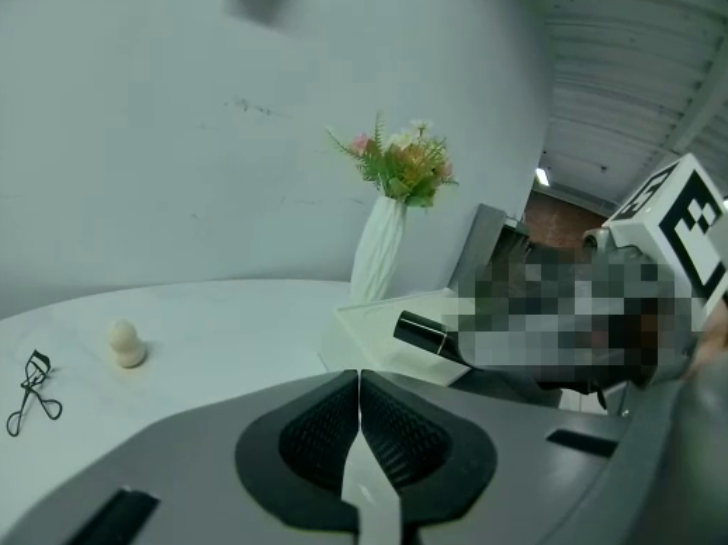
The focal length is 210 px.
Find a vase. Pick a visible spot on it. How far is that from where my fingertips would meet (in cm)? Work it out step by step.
Where the fingertips would meet: pixel (370, 363), depth ~ 11.0 cm
Vase: pixel (382, 236), depth ~ 31.9 cm
Forward = object depth - fingertip depth = 31.9 - 11.0 = 20.9 cm
Right of the fingertips ~ 3.4 cm
Down from the fingertips ~ -9.7 cm
Total distance = sqrt(forward**2 + right**2 + down**2) = sqrt(20.9**2 + 3.4**2 + (-9.7)**2) = 23.3 cm
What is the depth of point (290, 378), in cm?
22.8
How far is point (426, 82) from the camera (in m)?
0.43
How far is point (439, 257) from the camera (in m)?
0.82
